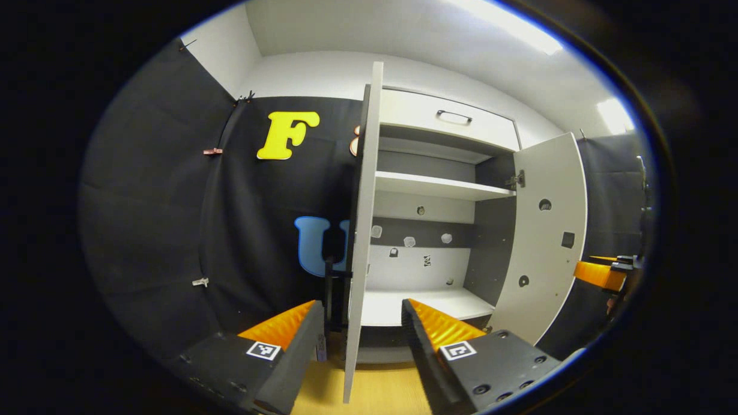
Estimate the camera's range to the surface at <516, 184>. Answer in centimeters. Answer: 46.6 centimetres
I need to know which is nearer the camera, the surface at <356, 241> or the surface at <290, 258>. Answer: The surface at <356, 241>
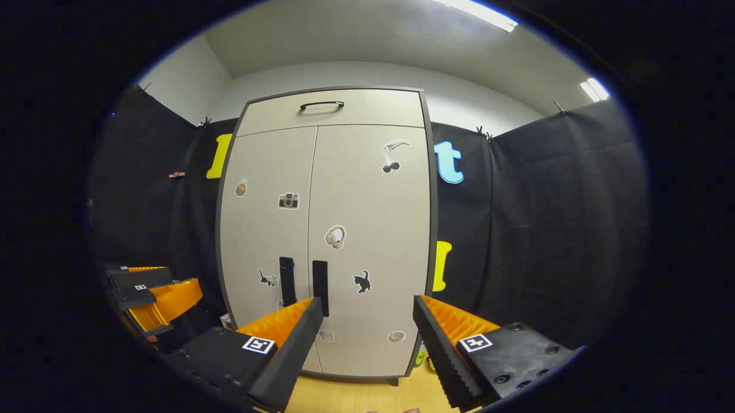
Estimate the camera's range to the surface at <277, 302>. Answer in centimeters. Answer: 38.5 centimetres
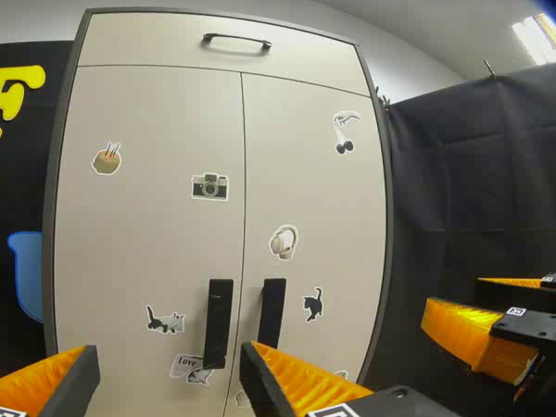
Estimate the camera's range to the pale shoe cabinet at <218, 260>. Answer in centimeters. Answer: 37.7 centimetres
